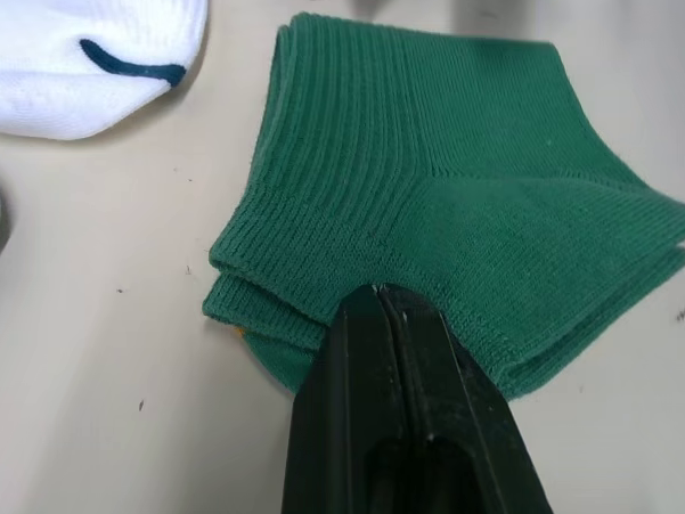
Which is farther away in this picture, the spot at pixel 258,32 or the spot at pixel 616,494?
Options: the spot at pixel 258,32 | the spot at pixel 616,494
Answer:
the spot at pixel 258,32
Which is farther away in this picture, the spot at pixel 368,405 or the spot at pixel 518,66?
Options: the spot at pixel 518,66 | the spot at pixel 368,405
Answer:
the spot at pixel 518,66
Which is farther away in this picture, the spot at pixel 132,424 or the spot at pixel 629,52?
Options: the spot at pixel 132,424 | the spot at pixel 629,52
Answer:
the spot at pixel 629,52
What's the z-distance of the spot at pixel 496,109 from the camera?
Options: 27.1 centimetres | 13.2 centimetres
Answer:
13.2 centimetres
distance the spot at pixel 368,405 and the spot at pixel 518,66
Options: 12.5 centimetres | 30.8 centimetres | 48.4 centimetres | 19.6 centimetres
Answer:
12.5 centimetres
Please determine how far apart the spot at pixel 629,52 and the spot at pixel 132,424 are.
Options: 5.8 centimetres | 3.2 centimetres | 10.7 centimetres | 19.7 centimetres
Answer:
19.7 centimetres
Taking depth into account, what's the distance between the spot at pixel 258,32 and the spot at pixel 496,109?
Options: 5.5 centimetres | 8.9 centimetres
Answer:
8.9 centimetres
